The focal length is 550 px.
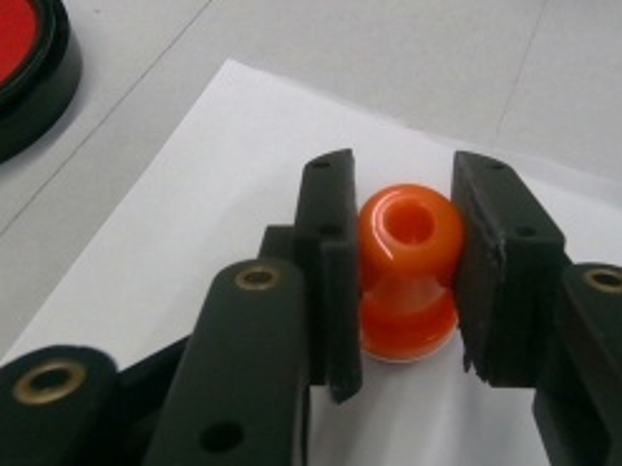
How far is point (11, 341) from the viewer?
11.2 cm

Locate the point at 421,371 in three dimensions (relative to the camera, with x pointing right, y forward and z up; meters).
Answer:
(0.023, 0.108, -0.028)

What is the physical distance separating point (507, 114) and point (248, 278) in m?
0.10

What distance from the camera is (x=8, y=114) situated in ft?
0.42

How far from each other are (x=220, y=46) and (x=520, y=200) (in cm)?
10.2

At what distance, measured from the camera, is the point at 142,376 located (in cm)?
7.2

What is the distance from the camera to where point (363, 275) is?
9.5 centimetres

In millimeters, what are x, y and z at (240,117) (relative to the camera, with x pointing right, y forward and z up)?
(-18, 144, 30)

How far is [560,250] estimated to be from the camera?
0.08 metres

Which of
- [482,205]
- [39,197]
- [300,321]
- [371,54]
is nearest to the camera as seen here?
[300,321]

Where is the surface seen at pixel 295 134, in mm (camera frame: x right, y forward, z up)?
(-3, 141, 25)

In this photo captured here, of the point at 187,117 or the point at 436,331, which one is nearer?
the point at 436,331

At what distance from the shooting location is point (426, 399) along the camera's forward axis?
0.11m

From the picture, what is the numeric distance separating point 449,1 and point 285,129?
7.5 centimetres

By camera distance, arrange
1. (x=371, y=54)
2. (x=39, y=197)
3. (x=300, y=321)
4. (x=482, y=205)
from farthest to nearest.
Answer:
(x=371, y=54)
(x=39, y=197)
(x=482, y=205)
(x=300, y=321)

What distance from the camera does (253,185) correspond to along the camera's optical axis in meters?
0.13

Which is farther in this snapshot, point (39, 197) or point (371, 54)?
point (371, 54)

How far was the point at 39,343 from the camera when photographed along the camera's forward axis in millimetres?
111

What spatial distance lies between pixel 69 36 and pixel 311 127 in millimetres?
63

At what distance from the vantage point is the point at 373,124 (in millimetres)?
144

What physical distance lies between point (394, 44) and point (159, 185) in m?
0.08

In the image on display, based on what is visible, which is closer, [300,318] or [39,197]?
[300,318]

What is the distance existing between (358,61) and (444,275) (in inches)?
3.28
